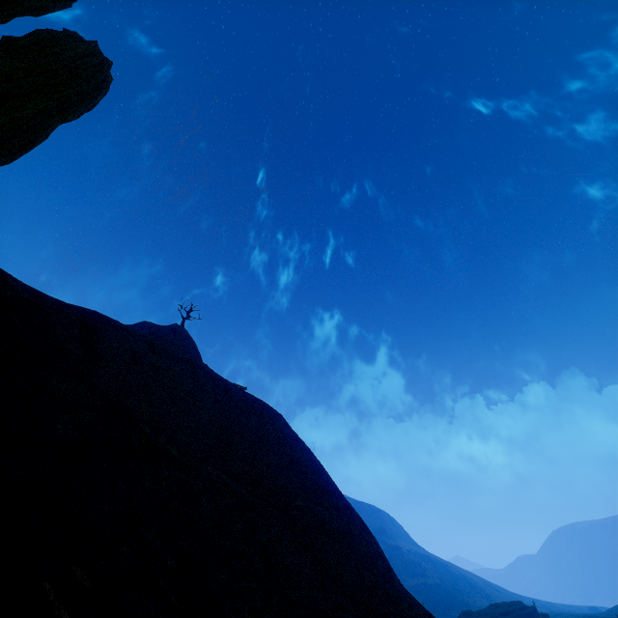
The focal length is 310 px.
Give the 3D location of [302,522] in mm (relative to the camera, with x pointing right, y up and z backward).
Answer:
(-256, -8712, -12586)

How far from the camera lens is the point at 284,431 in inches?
763

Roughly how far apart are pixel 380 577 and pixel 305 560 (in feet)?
14.1

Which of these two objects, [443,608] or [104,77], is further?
[443,608]

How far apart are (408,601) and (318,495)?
545 centimetres

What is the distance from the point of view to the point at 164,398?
13.7 metres

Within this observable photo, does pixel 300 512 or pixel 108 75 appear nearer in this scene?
pixel 108 75

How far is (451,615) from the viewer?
71625mm

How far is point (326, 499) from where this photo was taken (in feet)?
52.5

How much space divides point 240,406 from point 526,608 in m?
64.0

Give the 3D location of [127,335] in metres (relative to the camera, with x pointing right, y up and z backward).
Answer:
(-7.88, -1.16, -13.45)

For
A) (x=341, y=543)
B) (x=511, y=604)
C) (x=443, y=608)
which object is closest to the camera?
(x=341, y=543)

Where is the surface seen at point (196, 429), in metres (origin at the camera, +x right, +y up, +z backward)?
(-5.31, -5.68, -14.59)

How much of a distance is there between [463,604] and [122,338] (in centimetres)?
10624

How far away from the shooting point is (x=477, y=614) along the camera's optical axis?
51.2m

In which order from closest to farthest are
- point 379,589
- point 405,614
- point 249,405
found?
point 405,614 < point 379,589 < point 249,405

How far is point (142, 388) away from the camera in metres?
12.6

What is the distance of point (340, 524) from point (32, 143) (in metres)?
16.7

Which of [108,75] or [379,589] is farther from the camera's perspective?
[379,589]

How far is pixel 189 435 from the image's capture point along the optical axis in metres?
13.8

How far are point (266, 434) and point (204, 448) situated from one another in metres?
4.72

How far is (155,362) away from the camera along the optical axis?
14422 mm

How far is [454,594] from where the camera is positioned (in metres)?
79.4
